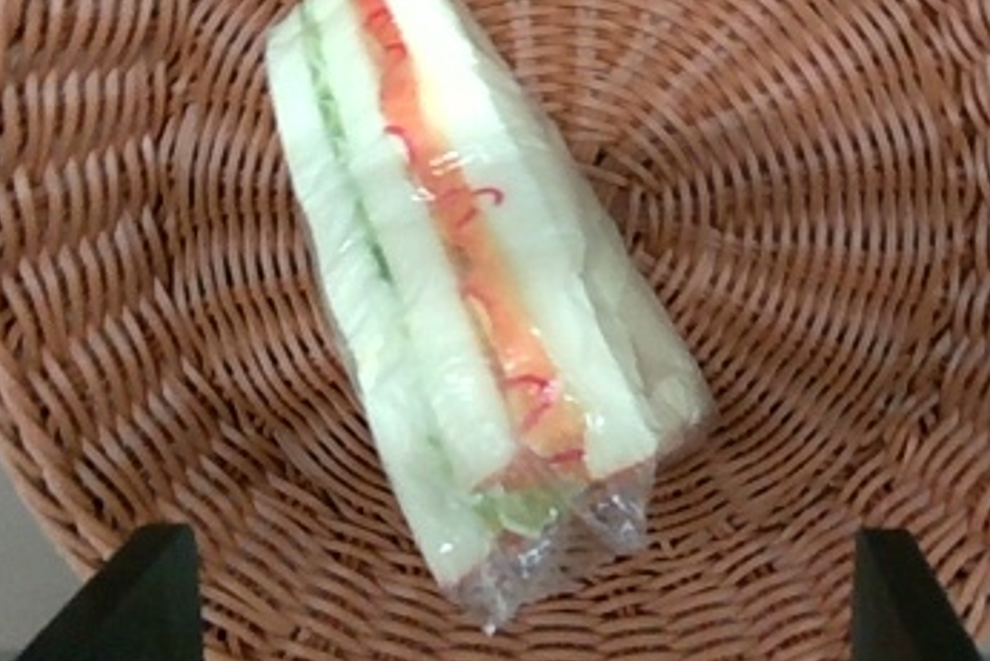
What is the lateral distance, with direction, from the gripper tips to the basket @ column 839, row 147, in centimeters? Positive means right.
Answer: 7.2
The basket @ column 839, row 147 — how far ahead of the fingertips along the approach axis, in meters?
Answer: 0.138
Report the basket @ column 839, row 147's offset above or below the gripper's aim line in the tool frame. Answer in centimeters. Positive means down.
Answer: -4.1
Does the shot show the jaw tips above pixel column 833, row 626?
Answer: yes
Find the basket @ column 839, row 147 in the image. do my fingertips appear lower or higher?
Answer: lower
